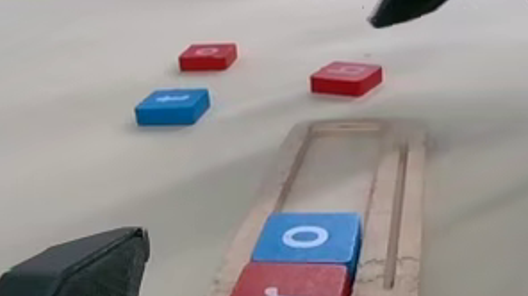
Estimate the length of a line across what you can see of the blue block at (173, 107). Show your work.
Physical span ≈ 3.5 cm
Opposite edges: (136, 107), (207, 107)
Span in the image = 207 - 136 = 71 px
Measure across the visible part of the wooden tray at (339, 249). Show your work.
Physical span ≈ 5.7 cm
Opposite edges: (232, 243), (419, 254)
Span in the image = √((419 - 232)² + (254 - 243)²) = 187 px
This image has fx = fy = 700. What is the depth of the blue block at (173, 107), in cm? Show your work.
Depth = focal length × physical span / span in the image = 700 × 3.5 / 71 = 34.5 cm
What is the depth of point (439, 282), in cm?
20.6
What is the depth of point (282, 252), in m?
0.20
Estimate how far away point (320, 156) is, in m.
0.29
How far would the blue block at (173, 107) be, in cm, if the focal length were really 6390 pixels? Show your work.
Depth = focal length × physical span / span in the image = 6390 × 3.5 / 71 = 315.0 cm
